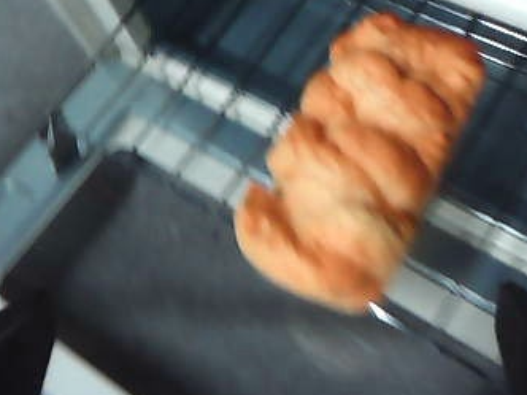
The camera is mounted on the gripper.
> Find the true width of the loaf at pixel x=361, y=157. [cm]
Just about 5.2 cm.
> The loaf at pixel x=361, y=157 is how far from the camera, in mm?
223 mm or so.
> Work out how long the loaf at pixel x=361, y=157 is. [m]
Maybe 0.098 m.
